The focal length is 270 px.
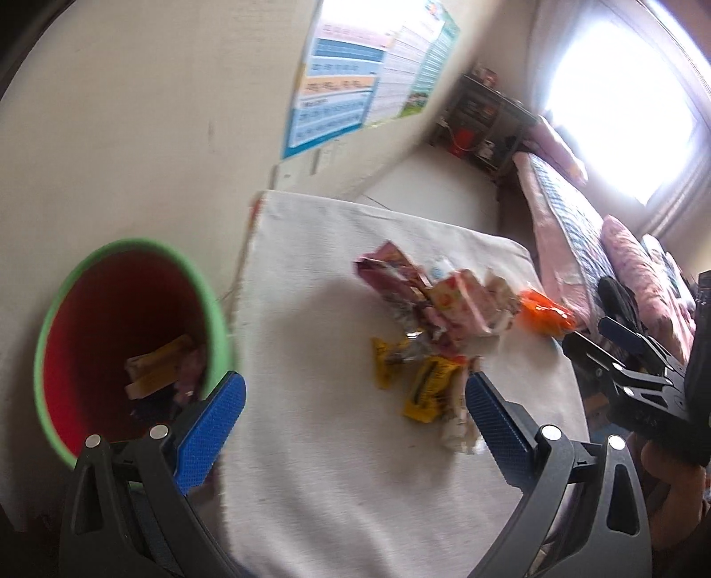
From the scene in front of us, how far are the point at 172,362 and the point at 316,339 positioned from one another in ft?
0.823

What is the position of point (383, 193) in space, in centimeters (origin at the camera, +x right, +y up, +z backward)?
(13.6, 53.9, -131.4)

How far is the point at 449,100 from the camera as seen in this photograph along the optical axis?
1.705 meters

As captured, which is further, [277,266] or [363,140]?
[363,140]

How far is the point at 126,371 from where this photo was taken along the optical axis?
0.958ft

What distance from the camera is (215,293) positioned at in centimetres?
60.6

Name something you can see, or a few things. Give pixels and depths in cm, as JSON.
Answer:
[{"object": "bin", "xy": [125, 338], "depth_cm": 29.1}]

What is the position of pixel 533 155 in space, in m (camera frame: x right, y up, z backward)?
(1.263, 1.023, -1.442)

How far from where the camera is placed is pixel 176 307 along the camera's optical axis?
0.979 feet

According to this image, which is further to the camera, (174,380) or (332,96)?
(332,96)

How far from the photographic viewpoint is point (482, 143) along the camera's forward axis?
1.911 metres

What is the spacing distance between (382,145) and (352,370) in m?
1.127

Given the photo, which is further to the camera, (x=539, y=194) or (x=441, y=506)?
(x=539, y=194)

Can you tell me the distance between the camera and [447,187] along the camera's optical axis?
5.276ft

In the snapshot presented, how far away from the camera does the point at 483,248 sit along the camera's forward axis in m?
0.467

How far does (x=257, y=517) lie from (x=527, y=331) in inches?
17.55

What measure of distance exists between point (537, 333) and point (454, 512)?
0.323 meters

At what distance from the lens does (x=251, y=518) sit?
159mm
